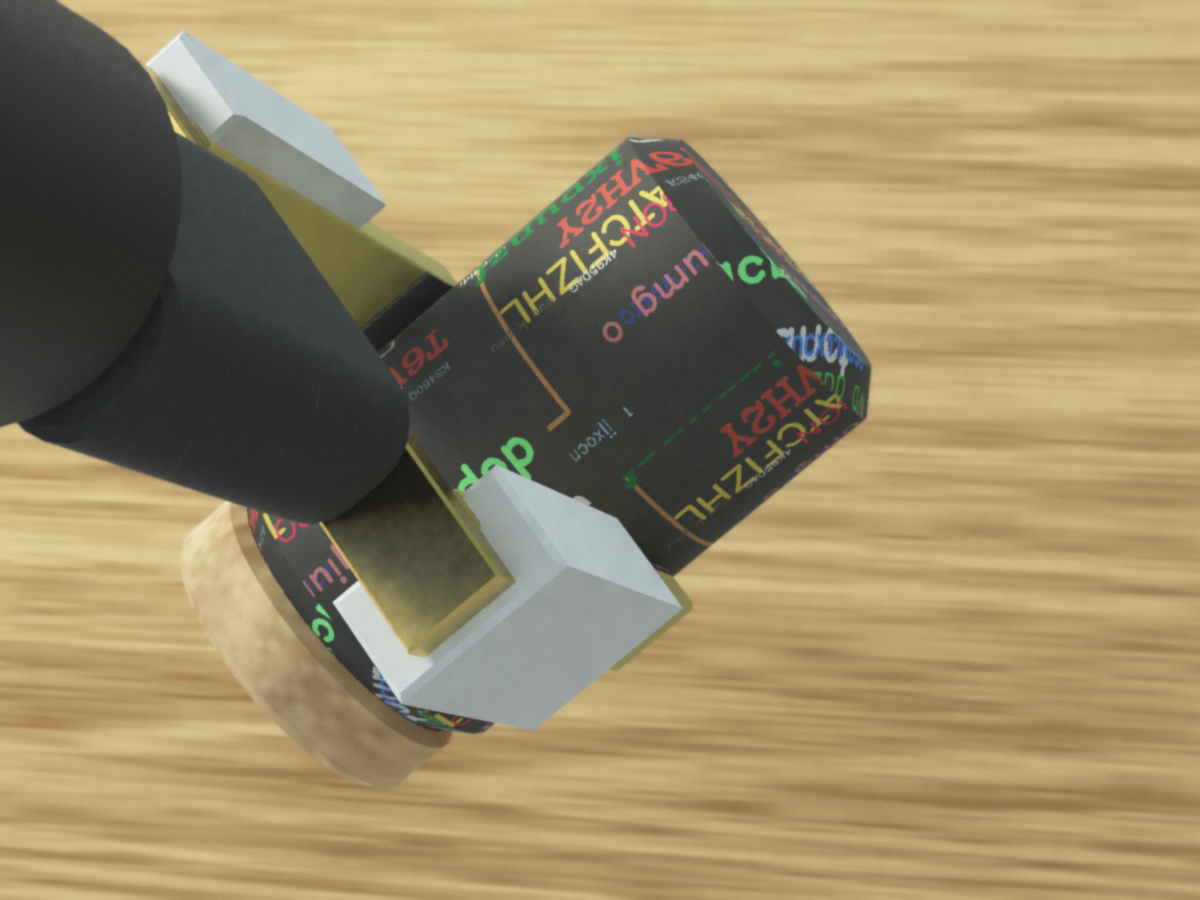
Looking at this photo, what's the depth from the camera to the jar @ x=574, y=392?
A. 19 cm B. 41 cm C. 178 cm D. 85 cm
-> B
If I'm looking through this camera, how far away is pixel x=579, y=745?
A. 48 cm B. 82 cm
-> B
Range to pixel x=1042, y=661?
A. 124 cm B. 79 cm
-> B
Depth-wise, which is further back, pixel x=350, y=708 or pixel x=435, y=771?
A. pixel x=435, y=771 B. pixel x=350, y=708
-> A
